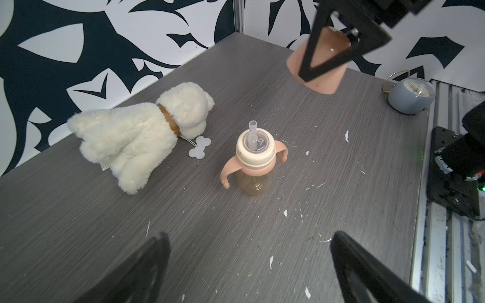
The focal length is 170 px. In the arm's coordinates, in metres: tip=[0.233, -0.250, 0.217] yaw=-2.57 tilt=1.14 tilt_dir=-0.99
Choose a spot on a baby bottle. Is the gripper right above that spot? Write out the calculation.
Baby bottle: at (253, 162)
Where the gripper would land: (250, 272)
Offset right in the image ≈ 0.007 m
Offset up in the image ≈ 0.110 m
Image right, in the arm's axes = (cos(yaw), sin(yaw)) = (cos(-2.57), sin(-2.57)) = (-0.841, -0.541)
Image up, in the arm's axes = (-sin(yaw), cos(yaw)) = (0.541, -0.841)
Move = offset right × image right + offset up × image up = 0.007 × (-0.841, -0.541) + 0.110 × (0.541, -0.841) = (0.054, -0.096) m
Target = tip + move = (0.233, -0.250) + (0.054, -0.096) = (0.287, -0.346) m
Distance to move = √(0.054² + (-0.096)²) = 0.110 m
Lined up (within 0.02 m)? 0.110 ≥ 0.02, so no
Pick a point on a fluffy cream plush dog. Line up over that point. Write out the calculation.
Fluffy cream plush dog: at (128, 137)
Where the gripper would land: (250, 272)
Offset right in the image ≈ -0.199 m
Offset up in the image ≈ 0.166 m
Image right, in the arm's axes = (cos(yaw), sin(yaw)) = (cos(-2.57), sin(-2.57)) = (-0.841, -0.541)
Image up, in the arm's axes = (-sin(yaw), cos(yaw)) = (0.541, -0.841)
Move = offset right × image right + offset up × image up = -0.199 × (-0.841, -0.541) + 0.166 × (0.541, -0.841) = (0.257, -0.032) m
Target = tip + move = (0.233, -0.250) + (0.257, -0.032) = (0.490, -0.282) m
Distance to move = √(0.257² + (-0.032)²) = 0.259 m
Lined up before the move (within 0.02 m)? 0.259 ≥ 0.02, so no
